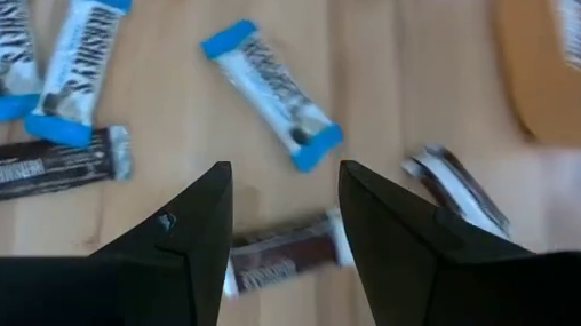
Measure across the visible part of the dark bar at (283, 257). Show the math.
Actual size ≈ 2.9 cm
Endpoints: (275, 224), (289, 279)
Apparent size = √((289 - 275)² + (279 - 224)²) = 57 px
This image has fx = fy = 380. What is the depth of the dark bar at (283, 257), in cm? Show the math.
Distance = focal length · actual size / apparent size = 380 · 2.9 / 57 = 19.3 cm
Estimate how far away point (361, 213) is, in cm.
9.5
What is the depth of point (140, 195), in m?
0.209
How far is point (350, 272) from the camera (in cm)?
21.2
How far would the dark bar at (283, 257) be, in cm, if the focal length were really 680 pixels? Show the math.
Distance = focal length · actual size / apparent size = 680 · 2.9 / 57 = 34.6 cm
